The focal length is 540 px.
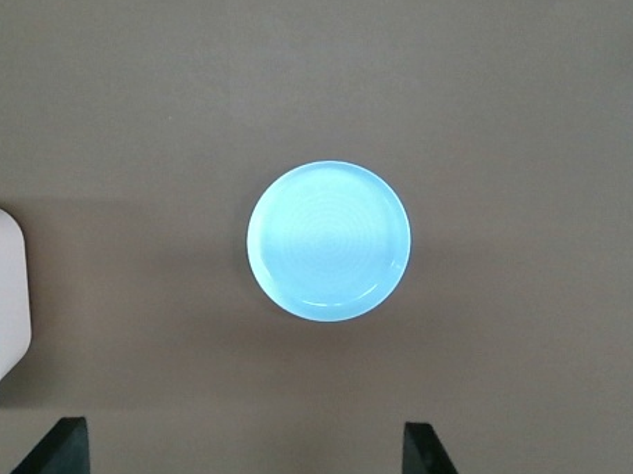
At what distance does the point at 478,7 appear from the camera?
0.593 meters

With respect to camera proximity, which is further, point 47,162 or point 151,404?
point 151,404

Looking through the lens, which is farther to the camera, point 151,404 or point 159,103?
point 151,404

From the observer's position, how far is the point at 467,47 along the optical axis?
600 millimetres

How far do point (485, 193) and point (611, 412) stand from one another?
1.065ft

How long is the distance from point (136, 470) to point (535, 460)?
0.507 metres

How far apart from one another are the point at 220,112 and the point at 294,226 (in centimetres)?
15.2

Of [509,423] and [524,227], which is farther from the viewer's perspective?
[509,423]

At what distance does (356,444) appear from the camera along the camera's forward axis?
67.4 cm

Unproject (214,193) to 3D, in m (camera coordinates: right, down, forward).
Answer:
(-0.118, -0.050, 0.612)

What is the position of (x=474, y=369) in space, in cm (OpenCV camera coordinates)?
(19.2, 16.2, 66.5)

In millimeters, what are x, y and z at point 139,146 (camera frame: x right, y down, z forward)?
(-202, -103, 598)

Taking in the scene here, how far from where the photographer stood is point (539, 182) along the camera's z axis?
63.0cm

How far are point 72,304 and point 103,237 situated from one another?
3.59 inches

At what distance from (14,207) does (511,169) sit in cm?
57.6

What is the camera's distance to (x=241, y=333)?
64.2cm

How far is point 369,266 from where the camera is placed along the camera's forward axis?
0.630 meters

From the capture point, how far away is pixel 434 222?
631mm

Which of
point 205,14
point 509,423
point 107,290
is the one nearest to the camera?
point 205,14

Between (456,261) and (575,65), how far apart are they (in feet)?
0.830

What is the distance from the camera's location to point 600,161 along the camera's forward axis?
2.065ft

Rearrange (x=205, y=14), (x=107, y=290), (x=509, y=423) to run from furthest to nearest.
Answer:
(x=509, y=423) > (x=107, y=290) > (x=205, y=14)

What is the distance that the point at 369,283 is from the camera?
24.91 inches
